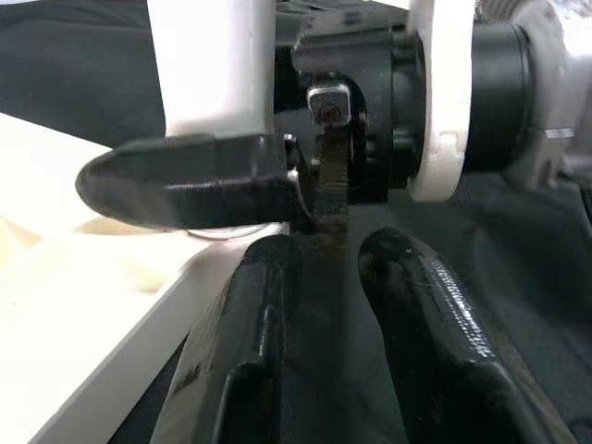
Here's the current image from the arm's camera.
For the surface at (450, 388) and the surface at (336, 94), whose distance to the camera is larger? Format: JSON
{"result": "surface at (336, 94)"}
Please report the distance between the lens and the surface at (368, 190). [cm] Format: JSON
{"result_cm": 11.0}
From the camera's point of view, which is nearer: the surface at (144, 409) or the surface at (427, 95)? Format: JSON
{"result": "surface at (427, 95)"}
How far off is the surface at (144, 409) from the surface at (368, 190)? [cm] Format: JSON
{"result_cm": 11.7}
